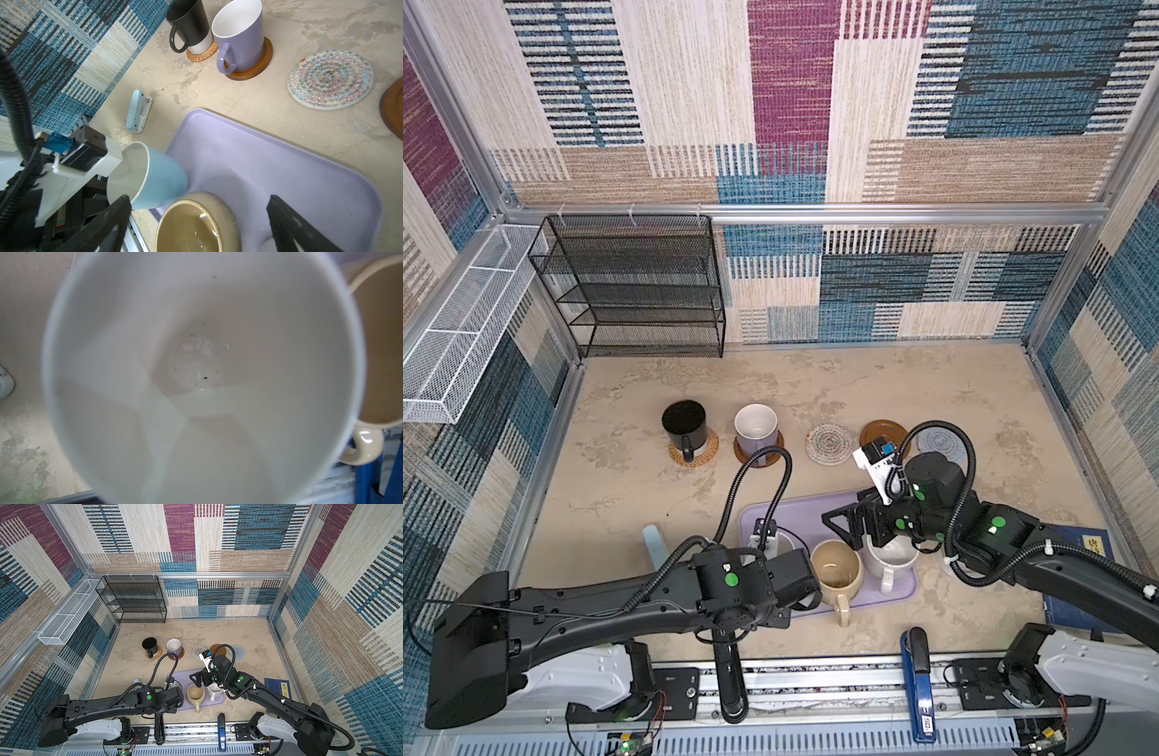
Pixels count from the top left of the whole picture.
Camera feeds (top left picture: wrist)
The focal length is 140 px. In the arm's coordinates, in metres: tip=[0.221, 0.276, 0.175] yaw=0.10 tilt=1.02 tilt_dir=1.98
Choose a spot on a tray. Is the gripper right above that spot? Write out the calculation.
Tray: at (261, 152)
Spot straight below the gripper: (242, 203)
Offset right in the image ≈ 0.042 m
Offset up in the image ≈ 0.069 m
Image right, in the arm's axes = (cos(yaw), sin(yaw)) = (cos(0.10), sin(0.10)) = (0.995, 0.100)
Image up, in the arm's axes = (-sin(yaw), cos(yaw)) = (-0.100, 0.995)
Move = offset right · image right + offset up · image up = 0.042 · (0.995, 0.100) + 0.069 · (-0.100, 0.995) = (0.035, 0.073) m
New position = tip + move = (0.221, 0.276) + (0.035, 0.073) = (0.256, 0.349) m
Length of the move = √(0.035² + 0.073²) = 0.081 m
Lined up (within 0.02 m)? 0.081 ≥ 0.02, so no
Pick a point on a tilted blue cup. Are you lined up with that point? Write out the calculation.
Tilted blue cup: at (161, 176)
Spot straight below the gripper: (242, 203)
Offset right in the image ≈ -0.086 m
Offset up in the image ≈ 0.032 m
Image right, in the arm's axes = (cos(yaw), sin(yaw)) = (cos(0.10), sin(0.10)) = (0.995, 0.100)
Image up, in the arm's axes = (-sin(yaw), cos(yaw)) = (-0.100, 0.995)
Move = offset right · image right + offset up · image up = -0.086 · (0.995, 0.100) + 0.032 · (-0.100, 0.995) = (-0.089, 0.023) m
New position = tip + move = (0.221, 0.276) + (-0.089, 0.023) = (0.132, 0.299) m
Length of the move = √((-0.089)² + 0.023²) = 0.092 m
Lined up (within 0.02 m)? 0.092 ≥ 0.02, so no
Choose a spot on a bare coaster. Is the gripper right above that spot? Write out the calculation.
Bare coaster: at (330, 79)
Spot straight below the gripper: (242, 203)
Offset right in the image ≈ 0.163 m
Offset up in the image ≈ 0.163 m
Image right, in the arm's axes = (cos(yaw), sin(yaw)) = (cos(0.10), sin(0.10)) = (0.995, 0.100)
Image up, in the arm's axes = (-sin(yaw), cos(yaw)) = (-0.100, 0.995)
Move = offset right · image right + offset up · image up = 0.163 · (0.995, 0.100) + 0.163 · (-0.100, 0.995) = (0.146, 0.178) m
New position = tip + move = (0.221, 0.276) + (0.146, 0.178) = (0.367, 0.454) m
Length of the move = √(0.146² + 0.178²) = 0.230 m
Lined up (within 0.02 m)? 0.230 ≥ 0.02, so no
